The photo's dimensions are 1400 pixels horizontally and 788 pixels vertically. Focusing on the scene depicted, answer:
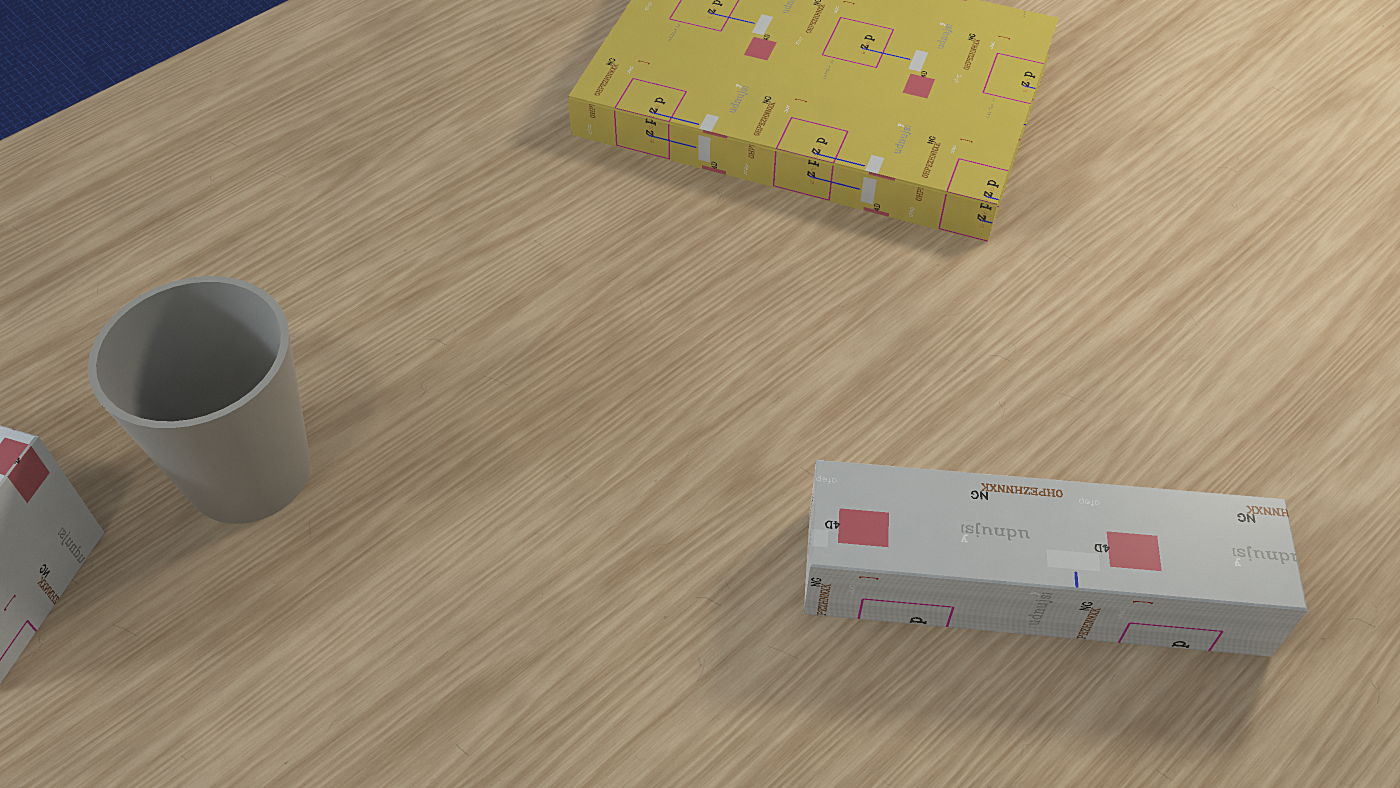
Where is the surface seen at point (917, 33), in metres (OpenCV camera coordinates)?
(0.114, -0.189, 0.693)

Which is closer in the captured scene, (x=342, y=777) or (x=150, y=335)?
(x=342, y=777)

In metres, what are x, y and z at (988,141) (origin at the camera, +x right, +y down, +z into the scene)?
(0.140, -0.123, 0.642)

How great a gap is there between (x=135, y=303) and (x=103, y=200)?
0.179m

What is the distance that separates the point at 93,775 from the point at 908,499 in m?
0.314

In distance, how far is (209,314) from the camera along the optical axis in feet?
1.710

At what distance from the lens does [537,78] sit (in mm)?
708

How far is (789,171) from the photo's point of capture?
2.121 ft

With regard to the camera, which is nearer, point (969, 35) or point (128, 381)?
point (128, 381)

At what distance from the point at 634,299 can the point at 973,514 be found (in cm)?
19.8

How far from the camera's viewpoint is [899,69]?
67.5cm

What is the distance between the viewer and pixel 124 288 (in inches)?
24.29

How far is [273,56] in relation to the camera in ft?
2.359

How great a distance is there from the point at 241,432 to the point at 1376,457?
462 mm

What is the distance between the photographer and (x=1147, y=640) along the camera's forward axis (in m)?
0.504

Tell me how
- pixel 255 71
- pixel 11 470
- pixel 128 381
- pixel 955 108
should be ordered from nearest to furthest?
1. pixel 11 470
2. pixel 128 381
3. pixel 955 108
4. pixel 255 71

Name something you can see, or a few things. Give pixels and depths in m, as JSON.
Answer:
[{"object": "box", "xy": [1052, 558], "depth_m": 0.487}]

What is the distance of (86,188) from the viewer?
657mm
